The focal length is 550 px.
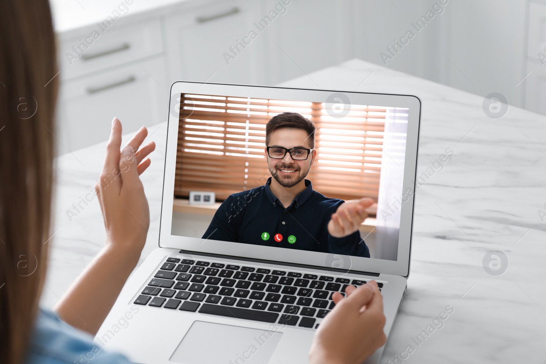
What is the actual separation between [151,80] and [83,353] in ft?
8.18

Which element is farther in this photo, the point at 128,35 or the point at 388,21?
the point at 388,21

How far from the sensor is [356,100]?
915mm

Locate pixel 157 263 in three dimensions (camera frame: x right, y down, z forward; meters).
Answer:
(-0.19, 0.14, 0.90)

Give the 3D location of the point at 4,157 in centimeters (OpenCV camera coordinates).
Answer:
(-19, -2, 39)

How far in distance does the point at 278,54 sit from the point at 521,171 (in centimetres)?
201

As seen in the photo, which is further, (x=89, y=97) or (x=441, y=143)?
(x=89, y=97)

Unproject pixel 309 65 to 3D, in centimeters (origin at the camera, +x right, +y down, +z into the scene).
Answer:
(21, -68, 319)

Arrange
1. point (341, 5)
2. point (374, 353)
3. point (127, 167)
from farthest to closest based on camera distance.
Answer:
point (341, 5) > point (127, 167) > point (374, 353)

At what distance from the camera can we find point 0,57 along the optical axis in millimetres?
382

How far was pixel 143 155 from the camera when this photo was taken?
3.05ft

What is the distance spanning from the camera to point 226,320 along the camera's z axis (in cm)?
77

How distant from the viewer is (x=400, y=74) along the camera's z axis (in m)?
1.71

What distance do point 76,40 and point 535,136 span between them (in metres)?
1.92

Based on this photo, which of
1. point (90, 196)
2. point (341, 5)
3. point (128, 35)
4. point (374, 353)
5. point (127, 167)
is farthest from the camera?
point (341, 5)

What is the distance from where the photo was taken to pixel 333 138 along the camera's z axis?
90 centimetres

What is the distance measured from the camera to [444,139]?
1.37 metres

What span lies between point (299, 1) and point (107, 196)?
7.93ft

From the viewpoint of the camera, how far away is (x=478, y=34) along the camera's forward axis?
3295mm

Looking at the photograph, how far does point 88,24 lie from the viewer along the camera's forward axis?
2388 mm

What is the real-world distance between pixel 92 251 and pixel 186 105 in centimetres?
32

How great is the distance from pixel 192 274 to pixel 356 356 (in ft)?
1.04

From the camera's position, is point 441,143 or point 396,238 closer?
point 396,238
